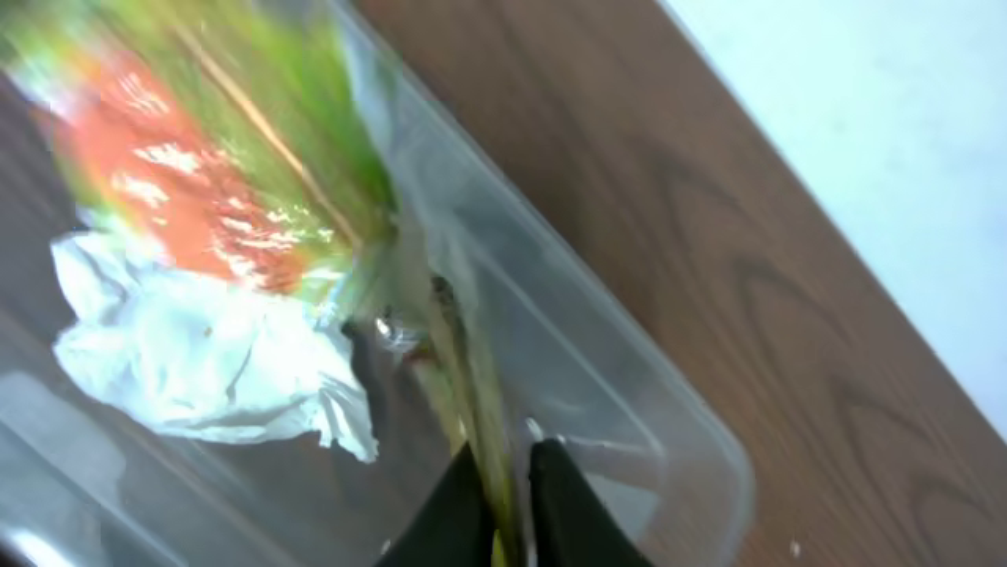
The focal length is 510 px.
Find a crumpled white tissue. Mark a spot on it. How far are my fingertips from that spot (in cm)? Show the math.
Where the fingertips would meet: pixel (502, 465), depth ≈ 9.5 cm
Crumpled white tissue: pixel (205, 356), depth ≈ 17.8 cm
Ahead = object depth - fingertip depth = 17.8 - 9.5 = 8.3 cm
Right of the fingertips ≈ -10.5 cm
Down from the fingertips ≈ -0.8 cm
Distance = √(ahead² + right² + down²) = √(8.3² + (-10.5)² + (-0.8)²) = 13.4 cm
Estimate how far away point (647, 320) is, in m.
0.291
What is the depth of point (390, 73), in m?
0.255
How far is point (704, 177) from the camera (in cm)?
33.3
